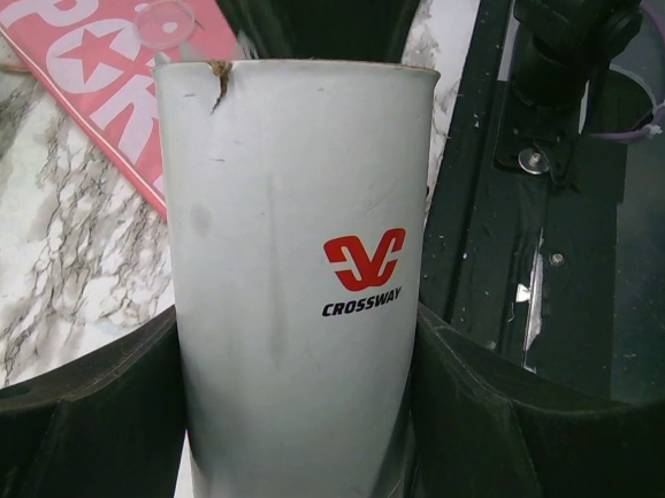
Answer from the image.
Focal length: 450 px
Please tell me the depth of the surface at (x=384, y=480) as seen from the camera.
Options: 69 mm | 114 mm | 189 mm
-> 114 mm
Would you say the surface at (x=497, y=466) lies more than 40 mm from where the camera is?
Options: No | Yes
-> Yes
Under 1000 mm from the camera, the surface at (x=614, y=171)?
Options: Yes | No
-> Yes
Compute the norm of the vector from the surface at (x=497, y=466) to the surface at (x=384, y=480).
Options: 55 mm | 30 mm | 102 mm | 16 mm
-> 55 mm
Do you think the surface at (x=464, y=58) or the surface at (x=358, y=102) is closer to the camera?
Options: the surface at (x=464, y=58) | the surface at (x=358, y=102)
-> the surface at (x=358, y=102)
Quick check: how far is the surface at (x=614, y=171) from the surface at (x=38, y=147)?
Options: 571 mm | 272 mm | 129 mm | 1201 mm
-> 571 mm
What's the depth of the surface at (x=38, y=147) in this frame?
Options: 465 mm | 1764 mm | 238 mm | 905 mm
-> 465 mm
